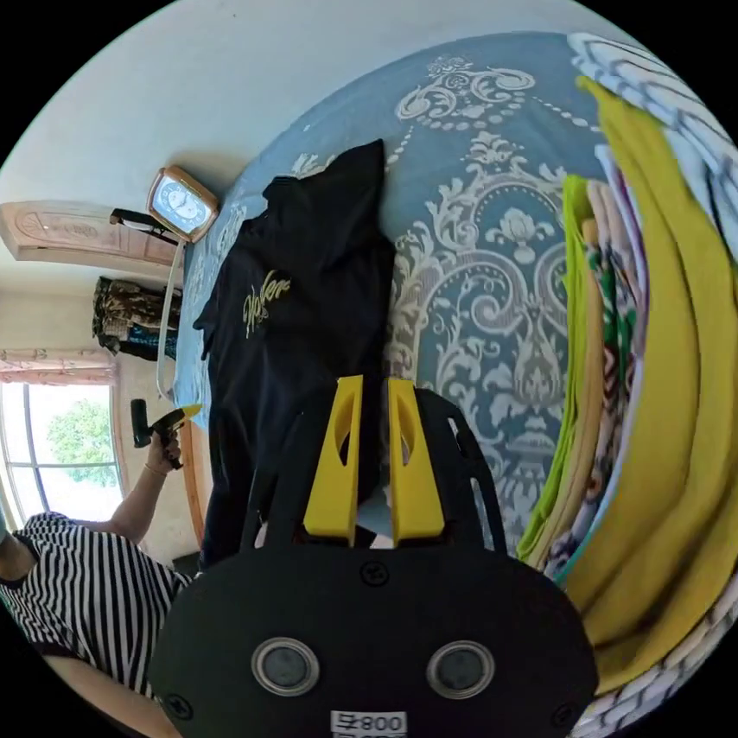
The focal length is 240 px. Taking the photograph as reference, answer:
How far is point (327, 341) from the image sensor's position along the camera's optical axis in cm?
33.0

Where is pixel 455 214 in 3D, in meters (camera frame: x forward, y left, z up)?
(0.238, -0.098, 0.179)

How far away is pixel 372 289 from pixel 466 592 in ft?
0.983

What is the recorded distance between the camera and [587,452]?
0.116 meters

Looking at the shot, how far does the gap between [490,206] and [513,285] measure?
0.099 m

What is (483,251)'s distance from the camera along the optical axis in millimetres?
219

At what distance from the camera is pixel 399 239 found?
0.933 feet

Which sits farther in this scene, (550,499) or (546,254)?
(546,254)

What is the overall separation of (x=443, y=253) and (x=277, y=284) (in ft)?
1.040

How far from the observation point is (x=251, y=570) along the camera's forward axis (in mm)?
40

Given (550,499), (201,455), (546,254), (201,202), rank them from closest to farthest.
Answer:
(550,499), (546,254), (201,202), (201,455)

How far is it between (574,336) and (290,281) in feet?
1.377

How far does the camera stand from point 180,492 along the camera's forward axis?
273.8 cm

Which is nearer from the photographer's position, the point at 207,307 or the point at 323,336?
the point at 323,336

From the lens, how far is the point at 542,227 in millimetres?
180

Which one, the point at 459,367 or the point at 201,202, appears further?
the point at 201,202

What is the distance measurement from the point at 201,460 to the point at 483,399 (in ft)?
11.412

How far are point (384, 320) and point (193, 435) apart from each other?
370.2 cm

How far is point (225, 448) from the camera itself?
49.3 cm

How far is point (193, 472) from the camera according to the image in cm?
292.1

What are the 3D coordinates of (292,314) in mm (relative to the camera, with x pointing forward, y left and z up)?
(387, 127, 92)

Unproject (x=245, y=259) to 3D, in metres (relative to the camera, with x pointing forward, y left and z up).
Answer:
(0.561, 0.324, 0.291)

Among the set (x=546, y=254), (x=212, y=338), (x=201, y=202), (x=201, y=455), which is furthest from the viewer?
(x=201, y=455)
